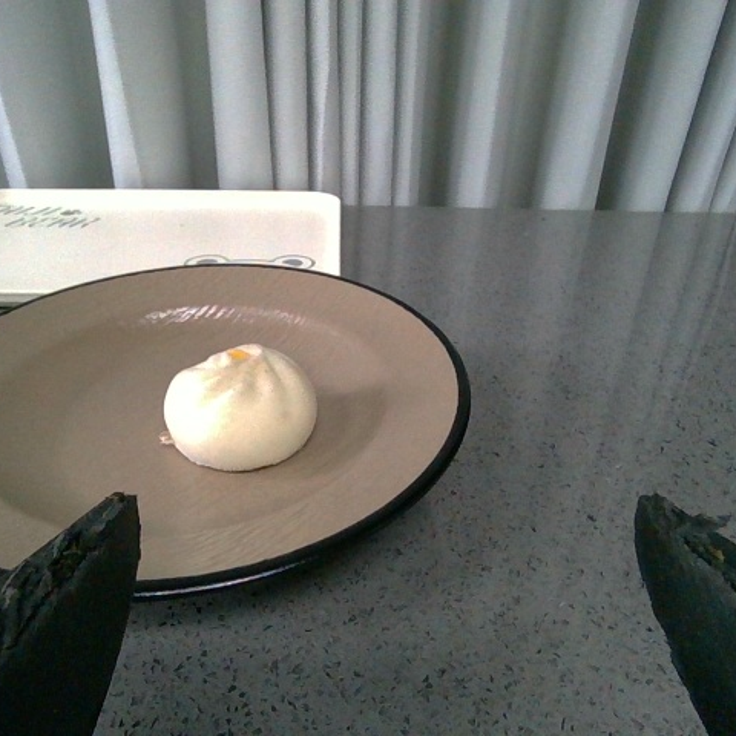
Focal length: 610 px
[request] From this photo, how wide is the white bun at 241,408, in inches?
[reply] 2.4 in
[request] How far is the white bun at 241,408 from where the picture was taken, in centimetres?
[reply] 22.6 cm
